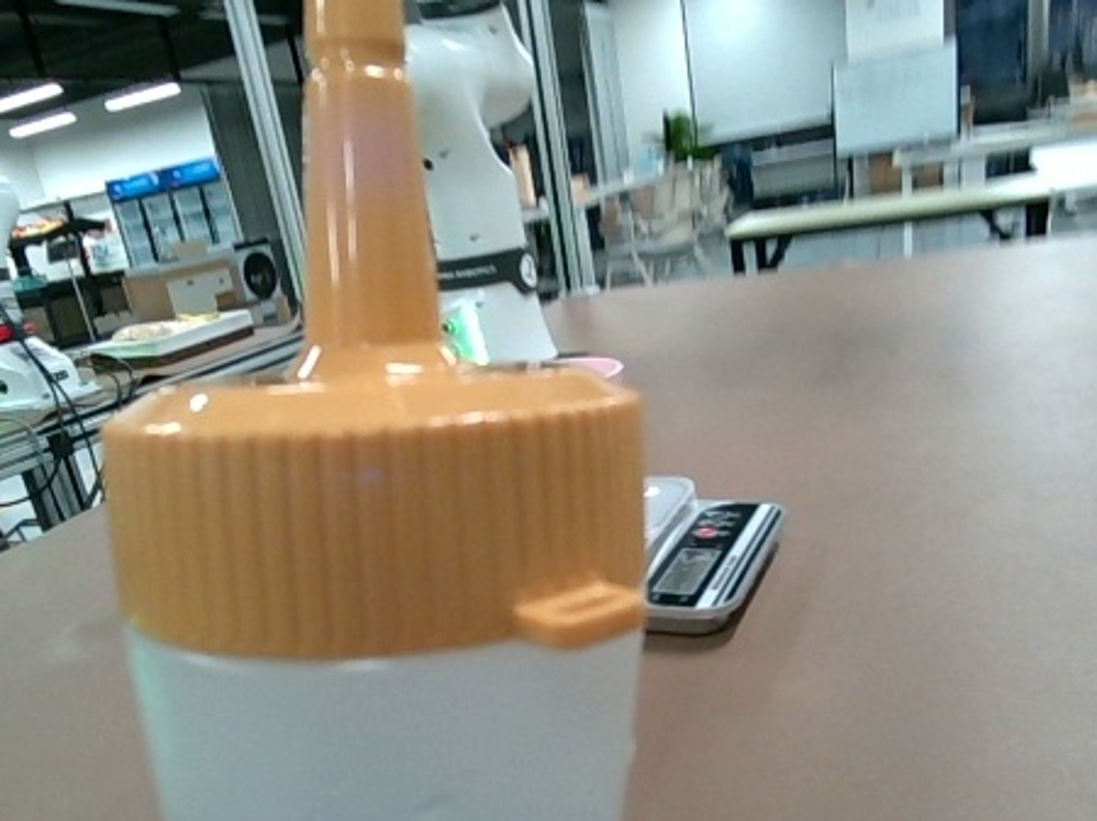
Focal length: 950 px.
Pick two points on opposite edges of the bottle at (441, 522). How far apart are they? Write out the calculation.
Real size ~ 4.6 cm
Edge pixels: (113, 531), (639, 518)
Size in the image = sqrt((639 - 113)**2 + (531 - 518)**2) = 526 px
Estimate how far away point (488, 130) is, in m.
1.082
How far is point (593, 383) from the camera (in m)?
0.084
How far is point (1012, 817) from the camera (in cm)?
31.6
